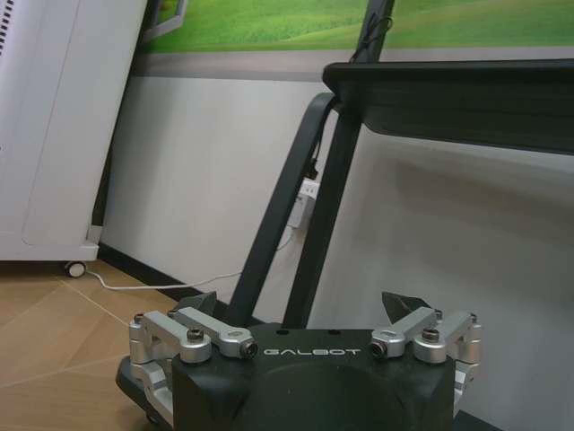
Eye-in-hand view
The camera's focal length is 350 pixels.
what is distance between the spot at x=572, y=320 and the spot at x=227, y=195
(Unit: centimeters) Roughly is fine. 82 cm
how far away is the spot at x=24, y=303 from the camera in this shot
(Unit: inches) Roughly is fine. 31 in
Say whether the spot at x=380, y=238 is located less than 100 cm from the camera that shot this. Yes
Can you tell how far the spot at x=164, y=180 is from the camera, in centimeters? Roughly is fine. 116 cm
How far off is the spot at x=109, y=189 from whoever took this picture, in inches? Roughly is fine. 52 in
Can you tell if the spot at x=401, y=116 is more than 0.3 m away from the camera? Yes
